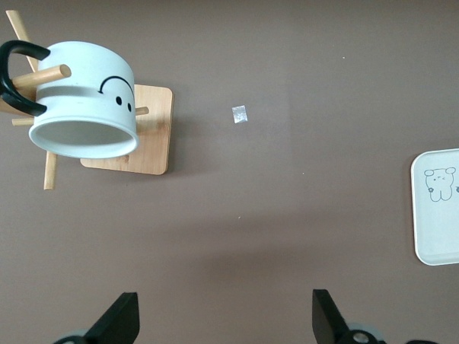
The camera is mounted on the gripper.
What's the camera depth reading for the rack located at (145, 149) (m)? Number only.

0.546

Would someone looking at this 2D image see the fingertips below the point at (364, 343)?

no

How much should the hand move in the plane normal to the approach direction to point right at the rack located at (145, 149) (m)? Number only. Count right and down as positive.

(-0.178, -0.096)

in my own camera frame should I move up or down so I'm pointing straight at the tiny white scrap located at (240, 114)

up

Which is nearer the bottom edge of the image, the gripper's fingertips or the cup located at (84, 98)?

the gripper's fingertips

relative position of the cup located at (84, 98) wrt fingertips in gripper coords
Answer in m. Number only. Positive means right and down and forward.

(-0.134, -0.131, 0.110)

